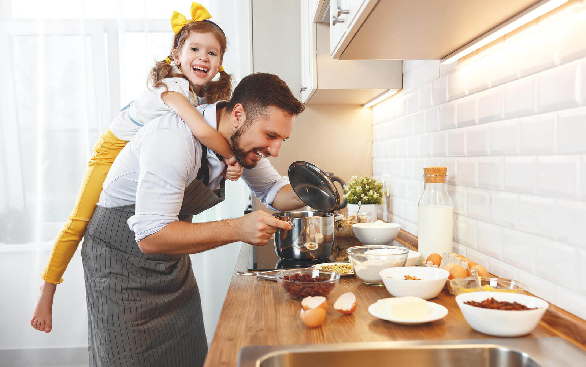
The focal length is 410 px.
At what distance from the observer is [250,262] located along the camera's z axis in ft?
4.81

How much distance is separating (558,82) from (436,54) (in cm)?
47

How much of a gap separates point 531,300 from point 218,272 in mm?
2190

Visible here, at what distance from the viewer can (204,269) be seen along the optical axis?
273 centimetres

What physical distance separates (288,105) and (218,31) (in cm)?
65

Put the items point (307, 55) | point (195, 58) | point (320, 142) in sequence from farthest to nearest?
point (320, 142), point (307, 55), point (195, 58)

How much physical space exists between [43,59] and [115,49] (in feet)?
1.50

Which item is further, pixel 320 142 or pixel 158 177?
pixel 320 142

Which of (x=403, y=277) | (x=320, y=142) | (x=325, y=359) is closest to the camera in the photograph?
(x=325, y=359)

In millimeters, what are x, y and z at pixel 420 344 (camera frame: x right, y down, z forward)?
(228, 287, 730)

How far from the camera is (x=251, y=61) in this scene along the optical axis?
2.58 metres

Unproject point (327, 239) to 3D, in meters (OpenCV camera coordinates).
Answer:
(0.12, 0.19, 1.38)

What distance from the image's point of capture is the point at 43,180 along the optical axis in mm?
2645

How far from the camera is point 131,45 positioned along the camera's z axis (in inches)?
103

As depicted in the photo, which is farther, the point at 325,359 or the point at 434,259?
the point at 434,259

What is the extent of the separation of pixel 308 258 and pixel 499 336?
0.69m

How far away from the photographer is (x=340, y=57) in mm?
1322

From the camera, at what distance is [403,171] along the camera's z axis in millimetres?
1887

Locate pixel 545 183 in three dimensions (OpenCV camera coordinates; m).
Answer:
(0.55, 0.00, 0.89)

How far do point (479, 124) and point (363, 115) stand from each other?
1.33m

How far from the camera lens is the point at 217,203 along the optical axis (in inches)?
60.5

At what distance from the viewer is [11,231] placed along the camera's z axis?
2.65 metres

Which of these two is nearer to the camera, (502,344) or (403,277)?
(502,344)
